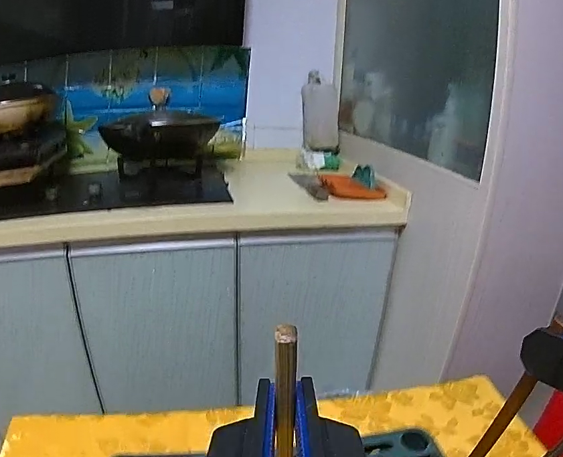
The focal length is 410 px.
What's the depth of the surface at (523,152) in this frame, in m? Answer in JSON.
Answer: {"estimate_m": 0.640}
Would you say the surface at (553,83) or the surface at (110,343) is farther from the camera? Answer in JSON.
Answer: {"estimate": "surface at (110,343)"}
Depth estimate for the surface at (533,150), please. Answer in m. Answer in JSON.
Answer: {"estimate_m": 0.643}
